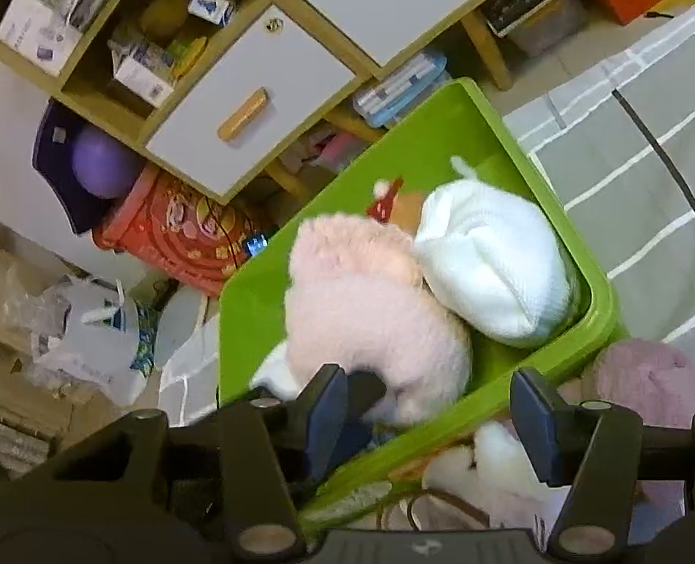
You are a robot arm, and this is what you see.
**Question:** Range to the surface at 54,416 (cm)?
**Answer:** 191.3 centimetres

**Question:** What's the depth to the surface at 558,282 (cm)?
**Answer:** 20.6 centimetres

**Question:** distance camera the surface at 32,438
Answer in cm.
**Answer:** 187.6 centimetres

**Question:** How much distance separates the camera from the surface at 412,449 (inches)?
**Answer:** 9.1 inches

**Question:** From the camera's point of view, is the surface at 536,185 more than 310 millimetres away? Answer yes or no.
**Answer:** no

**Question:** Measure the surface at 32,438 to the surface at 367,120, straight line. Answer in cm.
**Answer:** 187.8 centimetres

